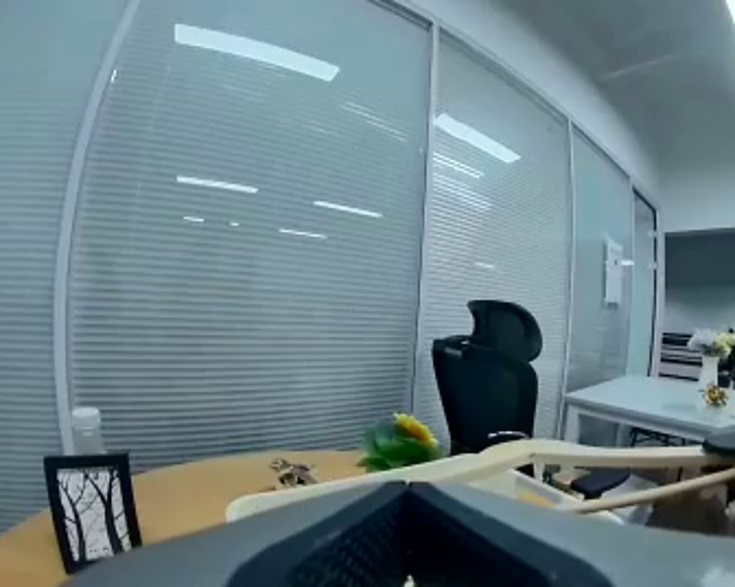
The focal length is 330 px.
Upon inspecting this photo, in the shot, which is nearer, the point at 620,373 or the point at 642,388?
the point at 642,388

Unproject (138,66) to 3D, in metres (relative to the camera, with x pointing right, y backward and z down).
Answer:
(-0.637, -0.732, -0.628)

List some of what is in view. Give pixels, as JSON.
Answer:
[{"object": "hanger", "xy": [574, 458]}]

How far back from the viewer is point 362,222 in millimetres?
1042

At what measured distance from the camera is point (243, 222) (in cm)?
87.9

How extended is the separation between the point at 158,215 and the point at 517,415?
1024 millimetres

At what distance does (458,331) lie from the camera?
121.9 cm

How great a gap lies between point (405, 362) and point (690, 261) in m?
3.95

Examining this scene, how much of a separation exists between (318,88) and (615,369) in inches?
98.68

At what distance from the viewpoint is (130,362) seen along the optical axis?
737 millimetres

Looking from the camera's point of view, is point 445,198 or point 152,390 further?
point 445,198

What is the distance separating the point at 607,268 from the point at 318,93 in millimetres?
2021

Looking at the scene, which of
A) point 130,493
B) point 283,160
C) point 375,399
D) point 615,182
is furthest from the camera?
point 615,182

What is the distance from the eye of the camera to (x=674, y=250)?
2.90 m

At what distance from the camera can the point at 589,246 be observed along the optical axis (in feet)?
5.76

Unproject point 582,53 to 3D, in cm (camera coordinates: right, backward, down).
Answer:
(154.9, -187.7, -183.7)

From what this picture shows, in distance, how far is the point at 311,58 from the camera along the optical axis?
0.96 metres

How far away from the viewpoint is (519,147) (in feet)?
4.71
